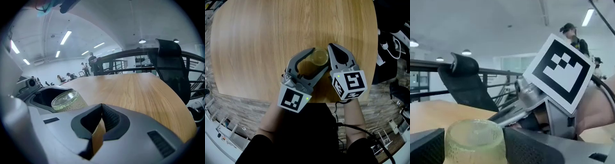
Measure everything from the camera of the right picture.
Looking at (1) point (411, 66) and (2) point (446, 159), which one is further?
(1) point (411, 66)

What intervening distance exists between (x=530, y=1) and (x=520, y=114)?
434.2 cm

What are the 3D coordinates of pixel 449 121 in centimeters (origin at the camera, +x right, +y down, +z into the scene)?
(-20.8, 14.5, 30.6)

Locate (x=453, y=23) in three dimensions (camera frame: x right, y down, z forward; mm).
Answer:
(-2271, -2474, 3453)

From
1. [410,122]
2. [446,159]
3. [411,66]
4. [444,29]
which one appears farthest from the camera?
[444,29]

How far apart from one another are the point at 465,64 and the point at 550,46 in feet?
2.442

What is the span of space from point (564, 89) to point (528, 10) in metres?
4.698

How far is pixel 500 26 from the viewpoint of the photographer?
468.3cm

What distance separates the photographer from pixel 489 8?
323.2cm

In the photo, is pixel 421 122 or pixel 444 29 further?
pixel 444 29

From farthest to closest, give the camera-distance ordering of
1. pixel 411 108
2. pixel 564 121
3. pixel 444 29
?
1. pixel 444 29
2. pixel 411 108
3. pixel 564 121

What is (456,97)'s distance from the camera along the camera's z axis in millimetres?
541

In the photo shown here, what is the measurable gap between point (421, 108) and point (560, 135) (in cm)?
54.5

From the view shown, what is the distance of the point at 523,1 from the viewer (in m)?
3.294

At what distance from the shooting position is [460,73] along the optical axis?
709 mm

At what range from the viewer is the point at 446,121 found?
299 mm

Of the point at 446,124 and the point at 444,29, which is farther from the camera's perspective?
the point at 444,29

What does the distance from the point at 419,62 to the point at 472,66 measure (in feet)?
1.429

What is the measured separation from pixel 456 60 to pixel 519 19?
182.63 inches

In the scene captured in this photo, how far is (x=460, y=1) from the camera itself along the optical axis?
98.04 inches

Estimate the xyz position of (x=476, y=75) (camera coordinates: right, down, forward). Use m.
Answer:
(-0.343, -0.067, 0.960)

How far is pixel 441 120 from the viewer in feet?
0.965

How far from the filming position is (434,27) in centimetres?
321.1
